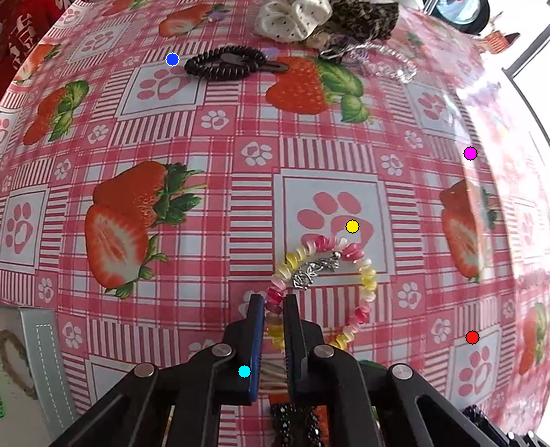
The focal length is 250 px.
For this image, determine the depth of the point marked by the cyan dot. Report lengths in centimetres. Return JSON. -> {"answer_cm": 6.9}
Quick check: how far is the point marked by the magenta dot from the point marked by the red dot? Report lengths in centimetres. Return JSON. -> {"answer_cm": 17.0}
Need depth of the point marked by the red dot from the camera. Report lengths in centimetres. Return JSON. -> {"answer_cm": 13.7}
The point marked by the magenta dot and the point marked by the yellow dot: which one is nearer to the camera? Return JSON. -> {"answer": "point marked by the yellow dot"}
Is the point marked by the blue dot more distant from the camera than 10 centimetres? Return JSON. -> {"answer": true}
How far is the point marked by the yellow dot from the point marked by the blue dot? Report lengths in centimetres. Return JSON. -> {"answer_cm": 21.1}
